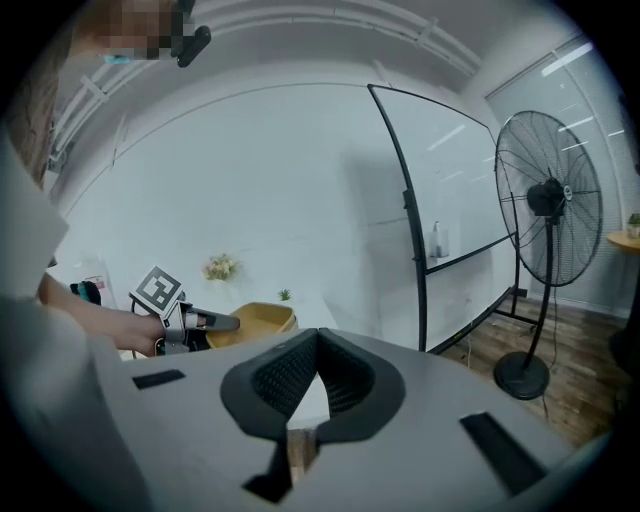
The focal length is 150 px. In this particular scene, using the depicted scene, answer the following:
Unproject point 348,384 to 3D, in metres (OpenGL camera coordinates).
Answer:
(0.017, -0.076, -0.070)

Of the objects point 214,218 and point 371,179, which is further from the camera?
point 371,179

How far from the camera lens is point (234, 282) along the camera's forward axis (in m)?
0.72

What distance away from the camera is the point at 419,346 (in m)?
0.54

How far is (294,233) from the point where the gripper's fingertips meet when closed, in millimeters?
677

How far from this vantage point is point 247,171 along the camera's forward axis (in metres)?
0.72

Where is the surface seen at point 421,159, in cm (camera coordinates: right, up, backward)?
(43.9, 39.7, -51.2)

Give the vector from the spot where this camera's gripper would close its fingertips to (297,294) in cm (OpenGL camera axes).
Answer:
(-10.2, -16.5, -65.4)

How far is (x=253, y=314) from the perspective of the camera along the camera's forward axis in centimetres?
29.1

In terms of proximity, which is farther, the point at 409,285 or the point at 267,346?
the point at 409,285

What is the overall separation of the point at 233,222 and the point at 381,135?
1071 millimetres

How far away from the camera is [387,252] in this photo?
822mm

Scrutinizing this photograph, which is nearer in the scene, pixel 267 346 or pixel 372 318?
pixel 267 346

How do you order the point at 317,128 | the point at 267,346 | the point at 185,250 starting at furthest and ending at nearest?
1. the point at 317,128
2. the point at 185,250
3. the point at 267,346

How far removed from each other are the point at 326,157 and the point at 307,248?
0.53 m

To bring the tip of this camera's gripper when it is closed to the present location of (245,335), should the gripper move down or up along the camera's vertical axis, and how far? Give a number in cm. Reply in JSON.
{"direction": "down", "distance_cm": 10.4}

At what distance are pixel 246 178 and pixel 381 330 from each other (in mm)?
1170

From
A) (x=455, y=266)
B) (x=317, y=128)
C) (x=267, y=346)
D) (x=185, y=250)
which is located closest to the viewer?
(x=267, y=346)

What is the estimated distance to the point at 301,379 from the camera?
0.08 metres

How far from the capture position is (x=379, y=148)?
0.82 m

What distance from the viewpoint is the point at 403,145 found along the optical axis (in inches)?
19.71

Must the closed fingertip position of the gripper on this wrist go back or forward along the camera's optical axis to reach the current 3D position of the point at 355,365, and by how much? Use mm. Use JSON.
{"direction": "back", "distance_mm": 40}

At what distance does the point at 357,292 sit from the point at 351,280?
0.08 metres

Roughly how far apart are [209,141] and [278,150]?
1.523 feet

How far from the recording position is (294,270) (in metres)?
0.76

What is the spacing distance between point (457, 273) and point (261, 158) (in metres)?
1.54

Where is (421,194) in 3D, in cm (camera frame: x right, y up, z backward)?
(40.7, 22.9, -50.9)
